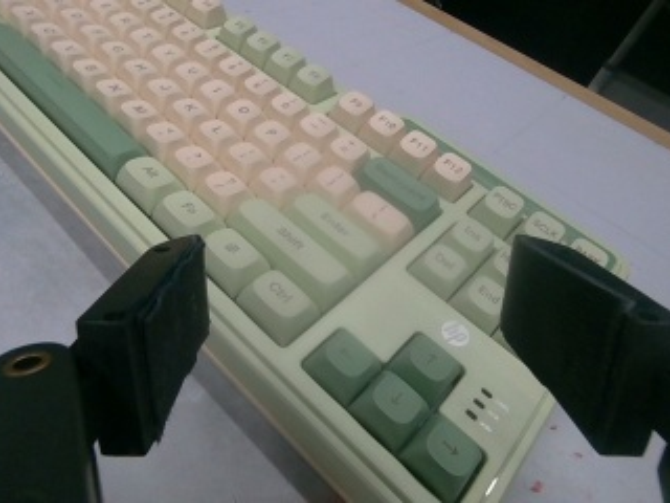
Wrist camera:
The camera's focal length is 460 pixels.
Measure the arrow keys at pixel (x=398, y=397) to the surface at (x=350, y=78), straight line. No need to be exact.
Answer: 25 centimeters.
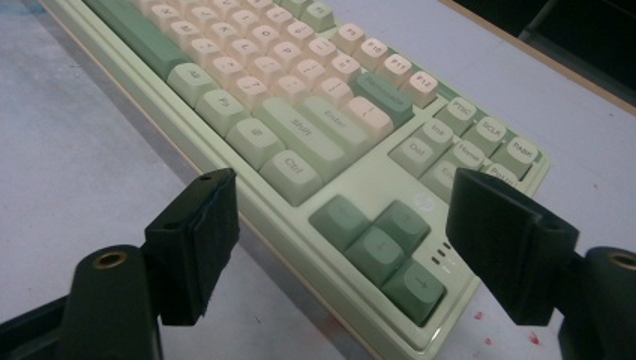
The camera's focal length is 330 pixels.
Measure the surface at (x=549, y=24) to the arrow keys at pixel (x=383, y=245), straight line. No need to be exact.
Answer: 163 centimeters.
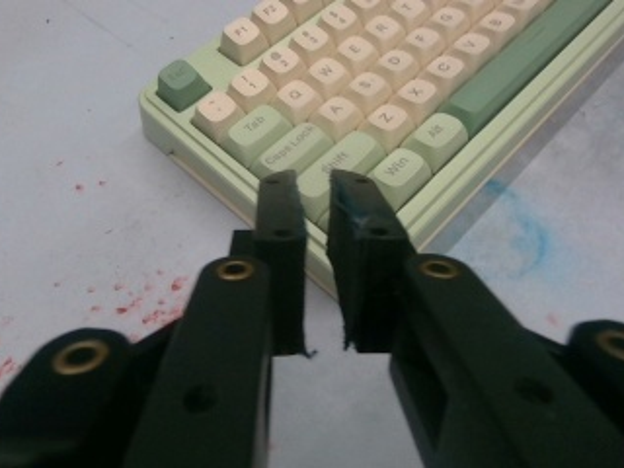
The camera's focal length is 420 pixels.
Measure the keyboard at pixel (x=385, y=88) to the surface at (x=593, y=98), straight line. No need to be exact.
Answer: 10 centimeters.
